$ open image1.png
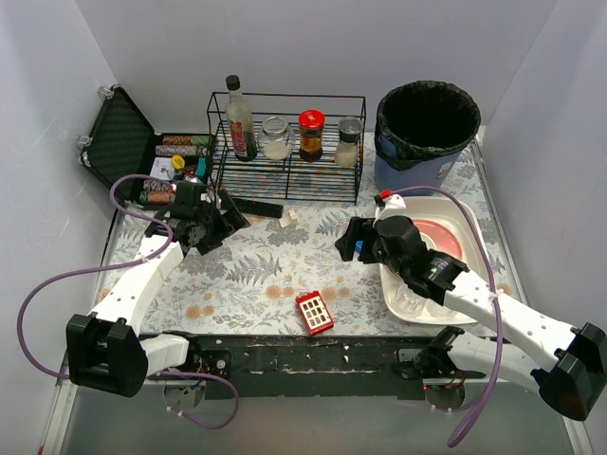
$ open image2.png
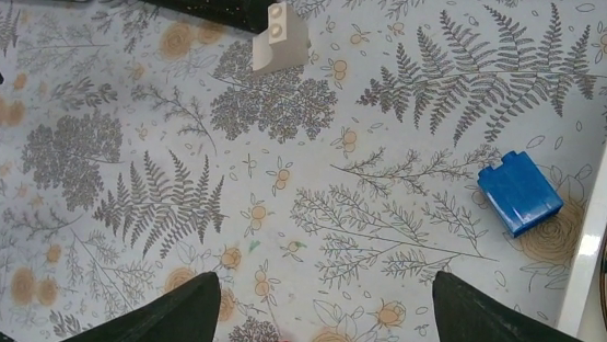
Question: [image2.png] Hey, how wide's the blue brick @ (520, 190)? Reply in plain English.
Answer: Something like 0.031 m.

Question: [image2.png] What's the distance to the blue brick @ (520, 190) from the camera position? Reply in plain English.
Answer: Around 0.245 m.

